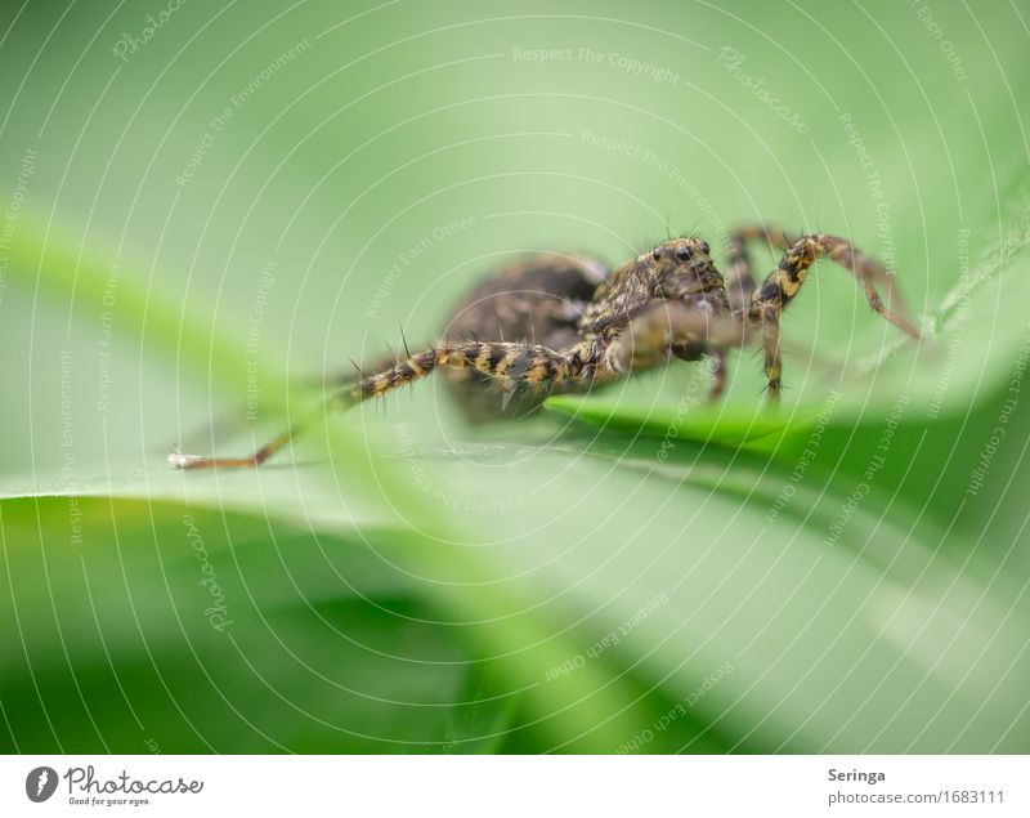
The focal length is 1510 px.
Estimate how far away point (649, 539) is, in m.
0.026
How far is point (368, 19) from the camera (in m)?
0.034
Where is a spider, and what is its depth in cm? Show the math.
Pixel: (607, 323)
Edges: (169, 457), (874, 262)
Size in the image = √((874 − 169)² + (457 − 262)²) = 731 px
Real size ≈ 1.6 cm
Depth = focal length × real size / size in the image = 1510 × 1.6 / 731 = 3.3 cm
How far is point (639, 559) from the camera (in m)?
0.026
